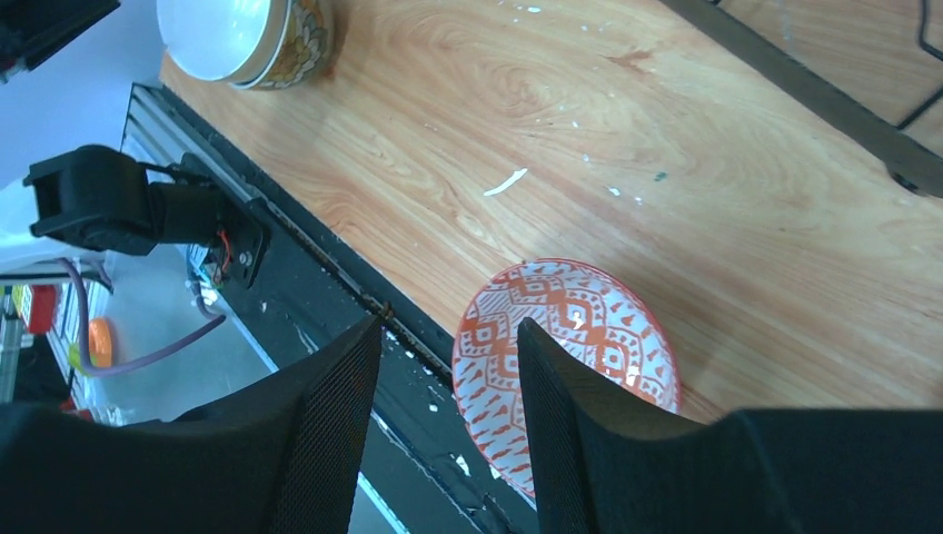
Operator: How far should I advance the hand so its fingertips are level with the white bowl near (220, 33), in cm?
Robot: 29.2
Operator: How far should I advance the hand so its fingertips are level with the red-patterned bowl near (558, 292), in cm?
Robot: 7.6
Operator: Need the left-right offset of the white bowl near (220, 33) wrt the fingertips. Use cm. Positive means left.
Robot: +18.6
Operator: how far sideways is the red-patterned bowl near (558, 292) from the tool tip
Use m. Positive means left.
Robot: -0.056
